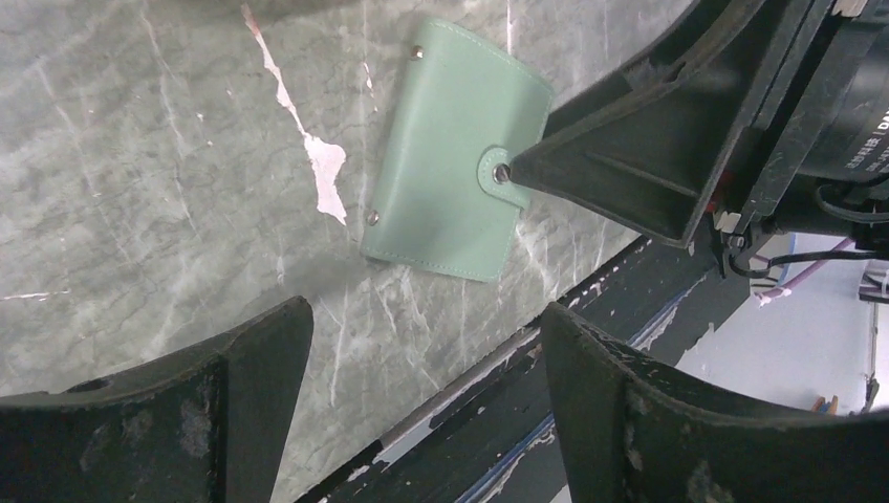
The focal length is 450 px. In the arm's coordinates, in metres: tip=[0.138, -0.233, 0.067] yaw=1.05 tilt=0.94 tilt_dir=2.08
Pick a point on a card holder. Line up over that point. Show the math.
Card holder: at (476, 99)
Spot straight below the gripper: (350, 279)
Gap right in the picture ~ 0.053 m
Gap up in the picture ~ 0.080 m
Picture right, in the arm's axes = (cos(yaw), sin(yaw)) = (cos(1.05), sin(1.05)) = (0.498, 0.867)
Picture up, in the arm's axes = (-sin(yaw), cos(yaw)) = (-0.867, 0.498)
Move = gap right * picture right + gap up * picture up = 0.053 * (0.498, 0.867) + 0.080 * (-0.867, 0.498) = (-0.043, 0.086) m
Target = tip + move = (0.138, -0.233) + (-0.043, 0.086) = (0.095, -0.147) m
Distance to move = sqrt((-0.043)**2 + 0.086**2) = 0.096 m
Lined up before moving (within 0.02 m)? 0.096 >= 0.02, so no
